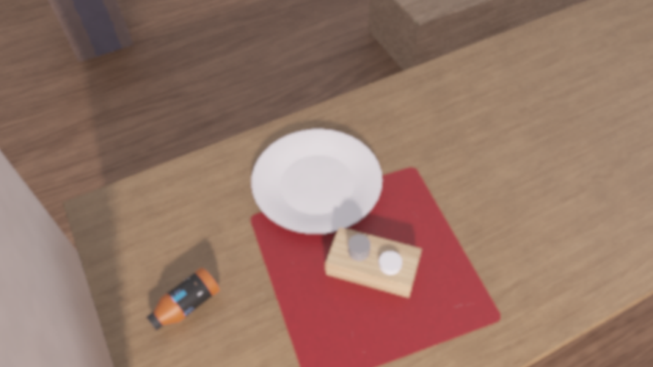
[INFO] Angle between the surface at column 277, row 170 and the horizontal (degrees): 17
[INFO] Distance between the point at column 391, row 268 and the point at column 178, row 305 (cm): 36.6
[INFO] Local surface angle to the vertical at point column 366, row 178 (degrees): 70
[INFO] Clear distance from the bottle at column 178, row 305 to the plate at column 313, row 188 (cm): 16.0
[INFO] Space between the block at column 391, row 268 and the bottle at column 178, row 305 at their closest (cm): 19.1
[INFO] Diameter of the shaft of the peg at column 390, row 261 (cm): 3.9
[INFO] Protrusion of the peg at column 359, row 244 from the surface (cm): 2.6
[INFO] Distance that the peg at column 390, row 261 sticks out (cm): 1.2
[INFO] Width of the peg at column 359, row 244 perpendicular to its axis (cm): 3.9
